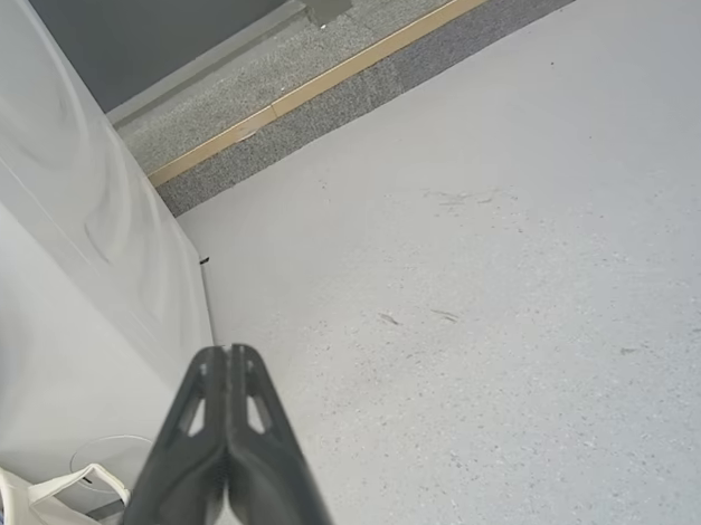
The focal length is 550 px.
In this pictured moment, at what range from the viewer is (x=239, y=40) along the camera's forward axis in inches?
48.51

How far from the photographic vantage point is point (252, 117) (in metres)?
1.071

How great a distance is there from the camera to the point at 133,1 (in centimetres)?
112.9

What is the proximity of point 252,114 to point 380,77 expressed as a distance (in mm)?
257

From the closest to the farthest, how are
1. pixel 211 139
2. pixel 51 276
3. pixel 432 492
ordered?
pixel 51 276
pixel 432 492
pixel 211 139

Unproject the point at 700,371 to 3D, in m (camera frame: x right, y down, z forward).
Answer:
(0.312, 0.100, 0.568)

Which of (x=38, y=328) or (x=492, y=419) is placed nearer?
(x=38, y=328)

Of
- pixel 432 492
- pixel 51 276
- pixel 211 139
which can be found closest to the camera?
pixel 51 276

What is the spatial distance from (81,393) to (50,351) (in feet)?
0.213

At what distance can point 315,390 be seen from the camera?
2.261 ft

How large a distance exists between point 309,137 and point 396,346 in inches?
22.55

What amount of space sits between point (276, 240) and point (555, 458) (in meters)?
0.557

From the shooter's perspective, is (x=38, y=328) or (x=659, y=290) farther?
(x=659, y=290)

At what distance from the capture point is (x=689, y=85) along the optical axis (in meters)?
0.871

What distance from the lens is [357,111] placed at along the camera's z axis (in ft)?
3.719

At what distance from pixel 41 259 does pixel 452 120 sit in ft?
2.557

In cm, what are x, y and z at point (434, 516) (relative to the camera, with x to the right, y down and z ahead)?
(7.6, 23.9, 53.6)

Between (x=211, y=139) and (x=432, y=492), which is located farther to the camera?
(x=211, y=139)

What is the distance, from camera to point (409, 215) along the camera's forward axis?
0.879 metres

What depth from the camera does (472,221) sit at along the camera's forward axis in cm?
82.1

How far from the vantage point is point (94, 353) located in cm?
48.1

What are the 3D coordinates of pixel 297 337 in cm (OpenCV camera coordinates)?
(-7.4, 10.5, 76.5)

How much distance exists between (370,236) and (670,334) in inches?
15.87
